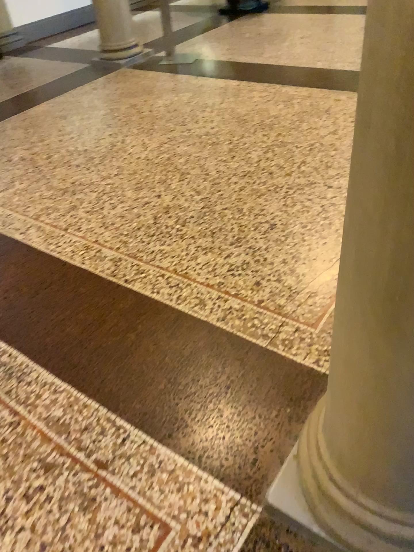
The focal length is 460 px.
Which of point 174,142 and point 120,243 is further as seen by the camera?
point 174,142

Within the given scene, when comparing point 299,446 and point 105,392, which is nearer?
point 299,446

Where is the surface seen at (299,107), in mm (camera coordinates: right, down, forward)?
(760, -1316, 3703)

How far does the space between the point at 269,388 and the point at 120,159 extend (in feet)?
7.25

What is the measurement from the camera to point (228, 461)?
1425 mm

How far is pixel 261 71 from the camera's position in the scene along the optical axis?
468 cm

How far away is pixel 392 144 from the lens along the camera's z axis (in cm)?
58

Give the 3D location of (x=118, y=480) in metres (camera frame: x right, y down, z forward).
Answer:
(-0.27, 0.65, 1.42)

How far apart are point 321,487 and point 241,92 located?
3.69 meters

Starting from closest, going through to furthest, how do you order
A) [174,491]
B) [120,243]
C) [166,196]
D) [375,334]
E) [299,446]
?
[375,334]
[299,446]
[174,491]
[120,243]
[166,196]

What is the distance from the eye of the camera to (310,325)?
6.04ft

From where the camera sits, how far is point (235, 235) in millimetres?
2393

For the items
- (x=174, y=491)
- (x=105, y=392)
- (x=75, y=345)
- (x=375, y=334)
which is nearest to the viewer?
(x=375, y=334)

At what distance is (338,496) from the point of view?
1.15 meters

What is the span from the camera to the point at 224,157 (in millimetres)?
3111

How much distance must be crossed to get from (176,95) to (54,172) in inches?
65.3

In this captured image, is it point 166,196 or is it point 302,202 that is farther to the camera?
point 166,196

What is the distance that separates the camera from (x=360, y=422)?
94cm

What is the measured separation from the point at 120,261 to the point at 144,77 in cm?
336

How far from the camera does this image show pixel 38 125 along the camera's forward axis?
4059 mm

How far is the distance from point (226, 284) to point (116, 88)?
3388 mm

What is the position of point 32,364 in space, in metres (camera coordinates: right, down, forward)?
(-0.70, 0.38, 1.84)

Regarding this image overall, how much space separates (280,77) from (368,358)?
164 inches
